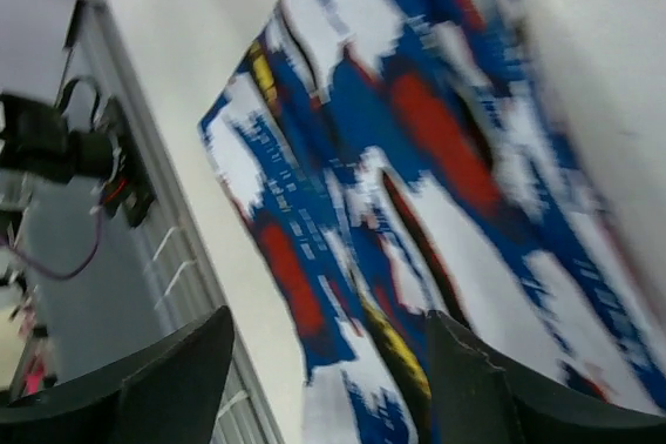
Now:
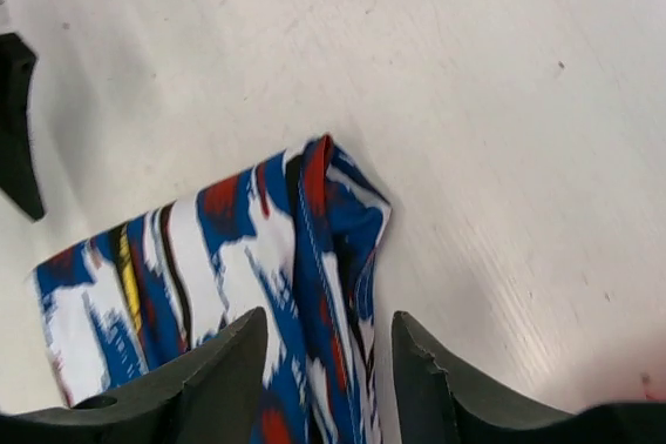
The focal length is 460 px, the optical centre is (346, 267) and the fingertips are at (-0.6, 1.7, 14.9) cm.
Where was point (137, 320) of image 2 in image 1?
[274, 101]
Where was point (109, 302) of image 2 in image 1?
[247, 108]
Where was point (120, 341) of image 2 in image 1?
[262, 134]
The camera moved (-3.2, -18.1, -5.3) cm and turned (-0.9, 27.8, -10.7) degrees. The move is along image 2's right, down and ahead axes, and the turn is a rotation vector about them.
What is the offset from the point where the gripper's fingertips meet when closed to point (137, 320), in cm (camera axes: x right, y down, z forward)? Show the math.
Same point in image 1: (274, 101)
Lens distortion: small
Without the rotation = (274, 101) rotated by (0.9, -27.8, 10.7) degrees = (48, 20)
Shift in y = 20 - 320 = -300 px
Pixels from centre = 20 - 267 = -247 px
Depth = (focal length * move down - pixels from centre * move ahead) / shift = (460 * (-18.1) - (-247) * (-5.3)) / (-300) = (-8326 - 1309.1) / (-300) = -9635.1 / (-300) = 32.1 cm
Right of the camera = (x - centre x) * depth / focal length = (137 - 346) * 32.1 / 460 = -14.6 cm
Down from the camera = (y - centre y) * depth / focal length = (320 - 267) * 32.1 / 460 = 3.7 cm
Offset = (right, down, depth) - fingertips = (-14.6, 3.7, 32.1) - (-0.6, 1.7, 14.9) = (-14.0, 2.0, 17.2) cm
Between the fingers? no
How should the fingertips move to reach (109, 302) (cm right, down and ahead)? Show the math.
Same point in image 1: (247, 108)
Lens distortion: small
Without the rotation = (247, 108) rotated by (0.9, -27.8, 10.7) degrees = (7, 14)
Shift in y = 14 - 302 = -288 px
Pixels from centre = 14 - 267 = -253 px
Depth = (focal length * move down - pixels from centre * move ahead) / shift = (460 * (-18.1) - (-253) * (-5.3)) / (-288) = (-8326 - 1340.9) / (-288) = -9666.9 / (-288) = 33.6 cm
Right of the camera: about -17.5 cm
Down from the camera: about 2.6 cm
Offset = (right, down, depth) - fingertips = (-17.5, 2.6, 33.6) - (-0.6, 1.7, 14.9) = (-16.9, 0.9, 18.7) cm
Between the fingers? no
